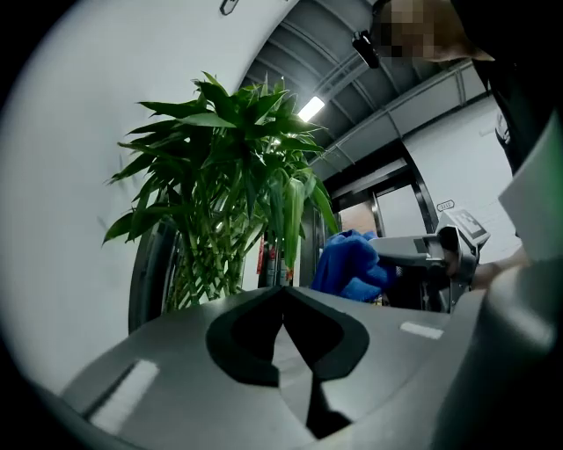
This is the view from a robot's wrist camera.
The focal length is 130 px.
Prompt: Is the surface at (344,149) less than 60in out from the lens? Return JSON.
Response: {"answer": false}

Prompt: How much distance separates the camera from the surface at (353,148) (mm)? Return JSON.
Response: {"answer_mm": 1943}

